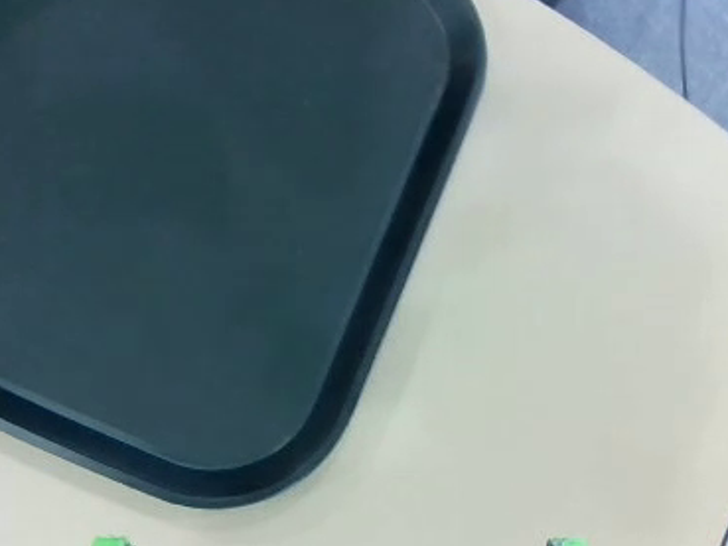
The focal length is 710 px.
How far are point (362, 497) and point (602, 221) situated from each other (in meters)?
0.178

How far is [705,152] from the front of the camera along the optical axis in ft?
1.198

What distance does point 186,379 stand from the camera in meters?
0.285

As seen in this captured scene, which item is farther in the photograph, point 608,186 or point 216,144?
point 608,186

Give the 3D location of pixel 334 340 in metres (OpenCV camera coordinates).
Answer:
(-0.013, 0.028, 0.301)

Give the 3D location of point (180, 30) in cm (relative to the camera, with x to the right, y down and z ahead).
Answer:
(-8.1, -10.9, 29.9)

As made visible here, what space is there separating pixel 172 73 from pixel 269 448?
0.546 feet

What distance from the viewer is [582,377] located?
33.3 centimetres

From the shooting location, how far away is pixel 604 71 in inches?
13.88

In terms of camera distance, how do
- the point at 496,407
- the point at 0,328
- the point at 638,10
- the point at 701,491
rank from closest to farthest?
the point at 0,328, the point at 496,407, the point at 701,491, the point at 638,10

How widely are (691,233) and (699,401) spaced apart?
0.090 metres

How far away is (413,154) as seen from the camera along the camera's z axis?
318mm

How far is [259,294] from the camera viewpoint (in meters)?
0.296

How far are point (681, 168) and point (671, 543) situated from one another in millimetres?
202

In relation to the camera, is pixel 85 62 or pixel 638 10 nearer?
pixel 85 62

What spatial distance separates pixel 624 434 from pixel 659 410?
2.5 centimetres

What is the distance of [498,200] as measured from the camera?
330 millimetres

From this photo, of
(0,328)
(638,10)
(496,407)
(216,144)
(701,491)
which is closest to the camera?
(0,328)

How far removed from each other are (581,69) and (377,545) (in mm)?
255

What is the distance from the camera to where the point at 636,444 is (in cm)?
33.7

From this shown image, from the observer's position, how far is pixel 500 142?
0.333 metres

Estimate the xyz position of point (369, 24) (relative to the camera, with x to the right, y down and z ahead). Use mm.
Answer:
(3, -116, 319)

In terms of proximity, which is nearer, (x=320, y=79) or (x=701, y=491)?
(x=320, y=79)
